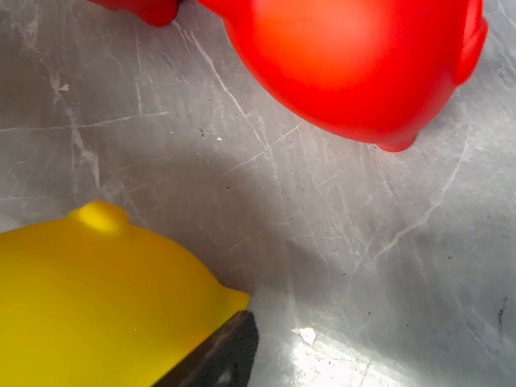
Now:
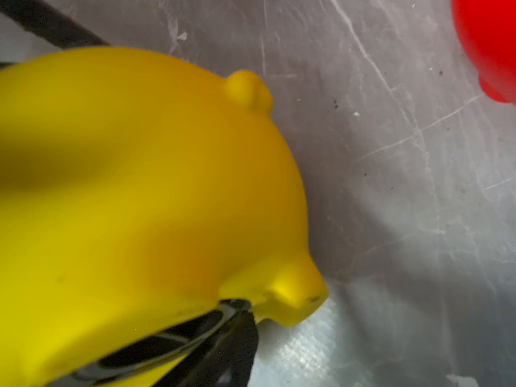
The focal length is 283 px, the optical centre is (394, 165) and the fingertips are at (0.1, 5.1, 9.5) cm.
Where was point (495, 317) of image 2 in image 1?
[326, 280]
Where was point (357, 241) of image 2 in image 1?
[223, 241]
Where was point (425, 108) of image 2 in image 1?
[272, 128]
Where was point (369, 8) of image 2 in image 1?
[227, 48]
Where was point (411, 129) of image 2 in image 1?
[262, 146]
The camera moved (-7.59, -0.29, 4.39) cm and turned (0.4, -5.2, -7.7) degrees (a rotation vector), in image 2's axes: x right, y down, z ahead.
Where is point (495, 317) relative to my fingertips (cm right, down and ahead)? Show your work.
Same point in image 1: (326, 280)
Lens distortion: small
With the camera's turn undone = (326, 280) rotated by (-0.4, 5.2, 7.7) degrees = (338, 272)
Disparity in x = 338 - 495 = -157 px
Pixels from centre = 338 - 394 = -56 px
Depth = (focal length * move right - pixels from centre * move ahead) / disparity = (283 * (-7.59) - (-56) * 4.39) / (-157) = (-2147.97 - (-245.84)) / (-157) = -1902.13 / (-157) = 12.1 cm
Right of the camera ≈ 4.3 cm
Down from the camera ≈ 6.1 cm
From the fingertips = (right, down, depth) - fingertips = (4.3, 6.1, 12.1) - (0.1, 5.1, 9.5) = (4.2, 1.0, 2.6) cm
Between the fingers? no
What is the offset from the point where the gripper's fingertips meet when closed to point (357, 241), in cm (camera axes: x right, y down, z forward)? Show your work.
Same point in image 1: (223, 241)
Lens distortion: small
With the camera's turn undone = (223, 241) rotated by (-0.4, 5.2, 7.7) degrees = (248, 218)
Disparity in x = 248 - 357 = -109 px
Pixels from centre = 248 - 394 = -146 px
Depth = (focal length * move right - pixels from centre * move ahead) / disparity = (283 * (-7.59) - (-146) * 4.39) / (-109) = (-2147.97 - (-640.94)) / (-109) = -1507.03 / (-109) = 13.8 cm
Right of the camera ≈ -1.8 cm
Down from the camera ≈ 3.5 cm
From the fingertips = (right, down, depth) - fingertips = (-1.8, 3.5, 13.8) - (0.1, 5.1, 9.5) = (-1.9, -1.6, 4.3) cm
Between the fingers? no
